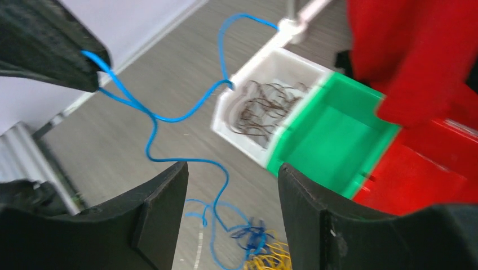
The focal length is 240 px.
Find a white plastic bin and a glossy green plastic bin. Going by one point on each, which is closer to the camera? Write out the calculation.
White plastic bin: pixel (278, 67), depth ≈ 45.4 cm
Glossy green plastic bin: pixel (336, 140), depth ≈ 40.7 cm
Comparison: 40.7 < 45.4
Closer to the camera: glossy green plastic bin
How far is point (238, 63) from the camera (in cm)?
53.0
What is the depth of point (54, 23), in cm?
8.3
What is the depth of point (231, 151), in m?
0.438
